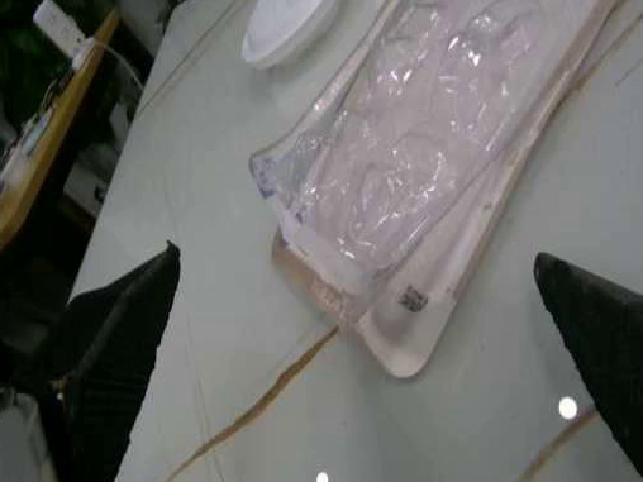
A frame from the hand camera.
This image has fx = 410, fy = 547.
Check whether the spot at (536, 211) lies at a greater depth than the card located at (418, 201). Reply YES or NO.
NO
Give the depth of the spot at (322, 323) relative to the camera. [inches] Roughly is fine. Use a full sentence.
The z-distance from the camera to the spot at (322, 323) is 6 in.
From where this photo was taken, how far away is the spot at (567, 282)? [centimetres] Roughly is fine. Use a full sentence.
The depth of the spot at (567, 282) is 11 cm.
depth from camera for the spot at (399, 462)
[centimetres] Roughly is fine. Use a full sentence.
The range from the camera to the spot at (399, 462) is 12 cm.
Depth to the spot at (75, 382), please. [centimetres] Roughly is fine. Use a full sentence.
The estimated depth of the spot at (75, 382) from the camera is 7 cm.
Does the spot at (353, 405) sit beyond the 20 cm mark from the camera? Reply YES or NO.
NO
